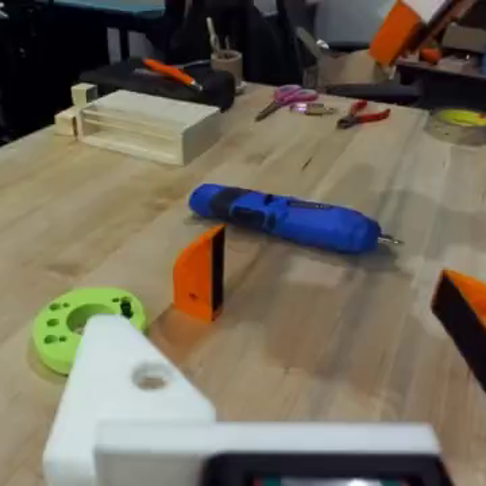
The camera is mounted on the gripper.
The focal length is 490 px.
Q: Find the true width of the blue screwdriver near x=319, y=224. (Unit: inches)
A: about 1.7 inches
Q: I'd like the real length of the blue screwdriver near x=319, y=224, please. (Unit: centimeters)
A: about 22.8 centimeters
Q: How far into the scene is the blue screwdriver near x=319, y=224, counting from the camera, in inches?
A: about 19.2 inches
